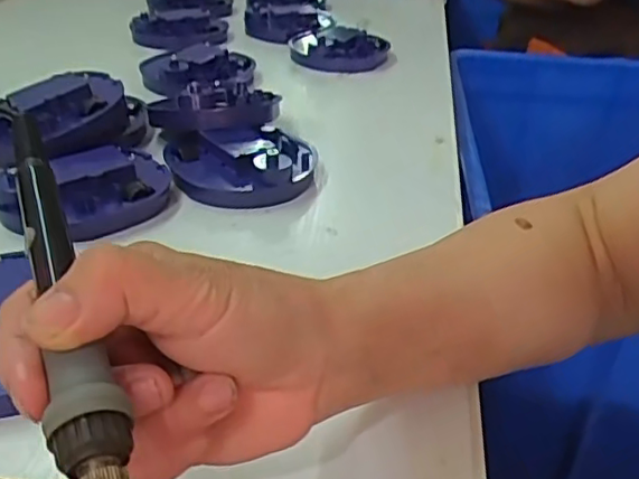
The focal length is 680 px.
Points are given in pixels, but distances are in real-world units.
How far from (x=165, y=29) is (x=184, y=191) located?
327 mm

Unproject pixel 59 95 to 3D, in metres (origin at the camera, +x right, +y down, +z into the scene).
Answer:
(-0.183, -0.101, 0.480)

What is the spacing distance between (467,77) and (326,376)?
25.68 inches

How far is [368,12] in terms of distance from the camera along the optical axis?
923 mm

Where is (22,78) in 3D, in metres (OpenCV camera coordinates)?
(-0.390, -0.211, 0.894)

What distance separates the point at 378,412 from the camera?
304 millimetres

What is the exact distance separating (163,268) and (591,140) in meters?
0.842

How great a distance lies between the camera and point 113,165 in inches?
17.61

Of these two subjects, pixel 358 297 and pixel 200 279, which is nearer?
pixel 200 279

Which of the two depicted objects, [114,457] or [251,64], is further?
[251,64]

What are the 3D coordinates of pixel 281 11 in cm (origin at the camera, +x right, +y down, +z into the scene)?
(-4.6, -27.4, 81.7)

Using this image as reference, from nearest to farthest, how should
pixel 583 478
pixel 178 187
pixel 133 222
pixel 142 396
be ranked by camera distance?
pixel 142 396 → pixel 133 222 → pixel 178 187 → pixel 583 478

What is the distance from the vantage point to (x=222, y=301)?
8.11 inches

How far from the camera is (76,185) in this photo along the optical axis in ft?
1.397

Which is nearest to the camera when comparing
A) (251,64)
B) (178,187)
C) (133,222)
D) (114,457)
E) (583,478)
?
(114,457)

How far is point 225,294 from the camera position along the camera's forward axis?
8.17 inches

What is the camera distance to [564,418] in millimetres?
565

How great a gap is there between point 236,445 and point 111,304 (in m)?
0.074

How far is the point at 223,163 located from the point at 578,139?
0.606 meters

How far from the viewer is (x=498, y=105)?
0.849 meters

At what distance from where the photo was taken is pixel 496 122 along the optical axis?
85.8 cm

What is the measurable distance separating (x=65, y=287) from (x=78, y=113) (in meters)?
0.324

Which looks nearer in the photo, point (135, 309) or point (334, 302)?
point (135, 309)
